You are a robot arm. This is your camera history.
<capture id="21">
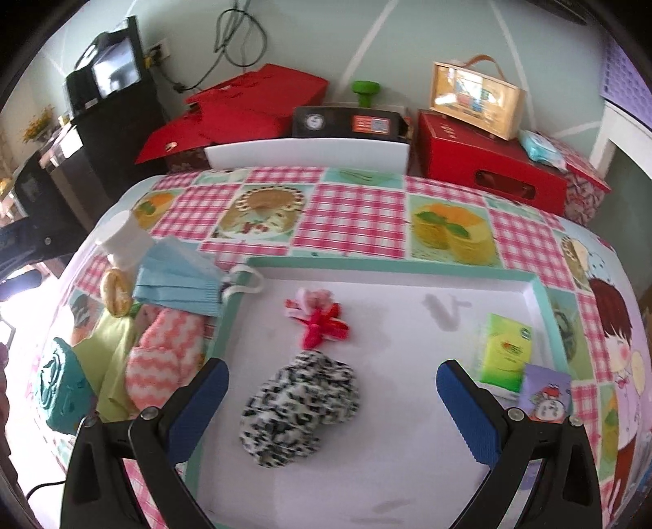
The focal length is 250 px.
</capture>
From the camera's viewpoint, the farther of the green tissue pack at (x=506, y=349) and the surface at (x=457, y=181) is the surface at (x=457, y=181).
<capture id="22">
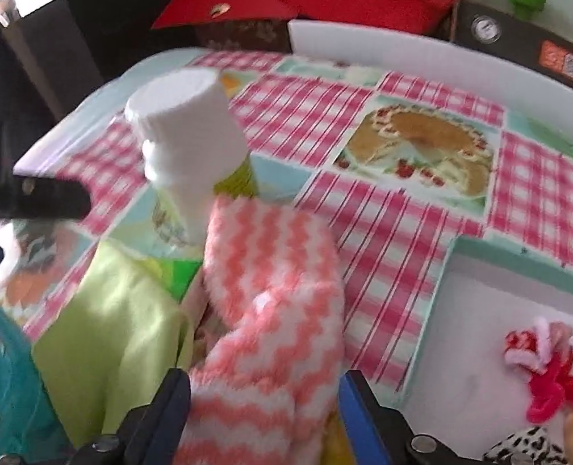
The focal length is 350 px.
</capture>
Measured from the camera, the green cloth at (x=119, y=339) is 14.6 centimeters away.
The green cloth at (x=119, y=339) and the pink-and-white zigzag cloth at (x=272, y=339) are 7.5 centimeters apart.
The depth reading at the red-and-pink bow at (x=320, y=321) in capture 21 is 18.8 centimeters.
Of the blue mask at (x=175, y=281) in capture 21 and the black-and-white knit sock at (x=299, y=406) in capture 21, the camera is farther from the blue mask.
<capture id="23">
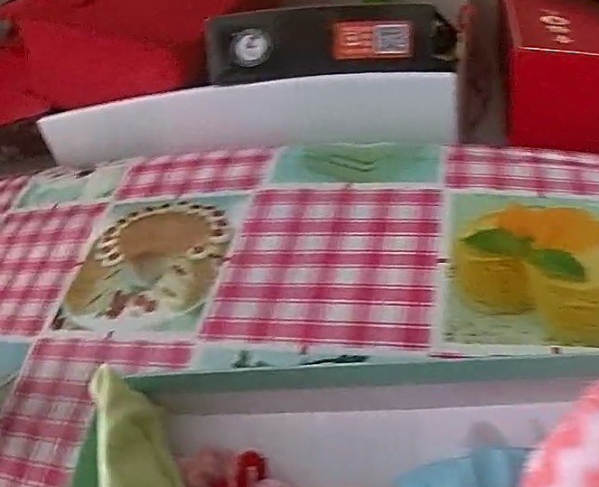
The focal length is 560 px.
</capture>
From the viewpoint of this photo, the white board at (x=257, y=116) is 45.4 centimeters away.
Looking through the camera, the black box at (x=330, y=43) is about 41.7 centimeters away.
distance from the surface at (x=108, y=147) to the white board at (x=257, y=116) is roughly 16.3 centimeters
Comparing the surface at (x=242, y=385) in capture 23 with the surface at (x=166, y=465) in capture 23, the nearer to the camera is the surface at (x=166, y=465) in capture 23.
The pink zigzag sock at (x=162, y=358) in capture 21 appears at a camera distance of 16.5 centimeters.
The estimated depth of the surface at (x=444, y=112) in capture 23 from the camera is 41.0 centimeters.
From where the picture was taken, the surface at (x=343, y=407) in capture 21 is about 14.5 centimeters away.
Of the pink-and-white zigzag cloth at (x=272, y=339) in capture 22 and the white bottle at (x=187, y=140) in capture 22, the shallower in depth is the pink-and-white zigzag cloth.
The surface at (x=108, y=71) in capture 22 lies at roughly 56.4 centimeters from the camera.
